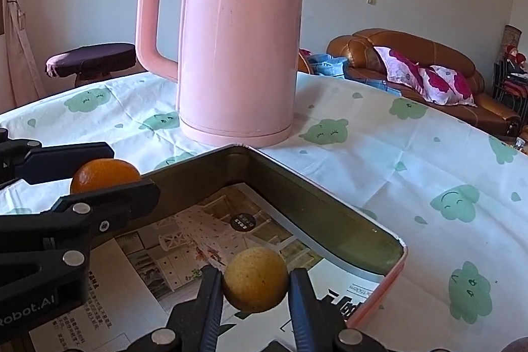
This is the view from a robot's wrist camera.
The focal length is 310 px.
After mirroring the image left-to-right, which would appear higher, the dull yellow-brown round fruit located at column 256, row 277 or the orange located at column 99, row 174?
[A] the dull yellow-brown round fruit
[B] the orange
Answer: [B]
The orange located at column 99, row 174 should sit in the middle of the final image. Adding canvas is not allowed, only trimming: which side, right or left?
[A] right
[B] left
Answer: [A]
Looking from the camera, on which side of the dull yellow-brown round fruit located at column 256, row 277 would you fail to find the orange located at column 99, row 174, left or right?
[A] left
[B] right
Answer: [B]
